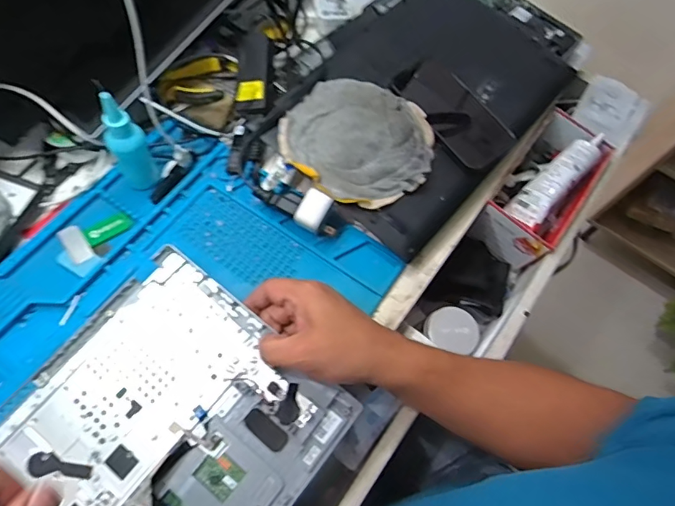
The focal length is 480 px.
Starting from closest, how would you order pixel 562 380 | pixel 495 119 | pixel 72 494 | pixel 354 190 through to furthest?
1. pixel 72 494
2. pixel 562 380
3. pixel 354 190
4. pixel 495 119

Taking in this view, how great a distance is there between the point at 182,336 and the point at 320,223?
170 millimetres

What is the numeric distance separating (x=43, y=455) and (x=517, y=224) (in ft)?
1.687

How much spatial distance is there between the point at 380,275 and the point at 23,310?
34.7 cm

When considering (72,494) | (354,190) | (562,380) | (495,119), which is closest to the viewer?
(72,494)

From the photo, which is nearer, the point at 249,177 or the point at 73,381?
the point at 73,381

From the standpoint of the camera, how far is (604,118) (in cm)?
64.6

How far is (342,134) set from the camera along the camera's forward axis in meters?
0.515

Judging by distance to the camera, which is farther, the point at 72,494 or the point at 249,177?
the point at 249,177

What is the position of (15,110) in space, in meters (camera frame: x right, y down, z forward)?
(-0.346, -0.153, 0.514)

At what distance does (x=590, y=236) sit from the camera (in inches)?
52.17

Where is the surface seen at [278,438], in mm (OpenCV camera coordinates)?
(-50, 157, 405)

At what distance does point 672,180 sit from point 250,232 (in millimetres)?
1067

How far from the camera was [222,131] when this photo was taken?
542mm

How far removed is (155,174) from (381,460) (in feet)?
1.230

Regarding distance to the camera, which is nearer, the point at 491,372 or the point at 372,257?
the point at 491,372

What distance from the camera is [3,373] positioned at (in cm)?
42.8

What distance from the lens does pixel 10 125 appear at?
0.515 m

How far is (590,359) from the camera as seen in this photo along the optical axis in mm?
1261

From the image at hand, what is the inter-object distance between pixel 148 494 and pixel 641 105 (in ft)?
2.448

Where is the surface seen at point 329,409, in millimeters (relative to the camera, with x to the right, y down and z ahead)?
(-7, 136, 416)

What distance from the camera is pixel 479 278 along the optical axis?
56.0 centimetres

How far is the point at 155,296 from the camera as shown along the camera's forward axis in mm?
442
